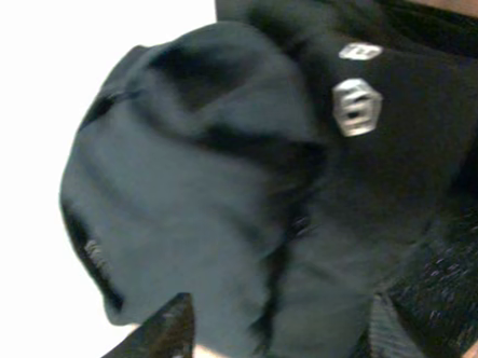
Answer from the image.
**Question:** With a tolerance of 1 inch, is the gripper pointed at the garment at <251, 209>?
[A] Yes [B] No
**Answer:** [A]

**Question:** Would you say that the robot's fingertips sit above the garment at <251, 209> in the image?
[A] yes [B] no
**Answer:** [B]

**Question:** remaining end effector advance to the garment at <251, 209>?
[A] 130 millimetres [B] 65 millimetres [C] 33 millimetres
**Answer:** [B]

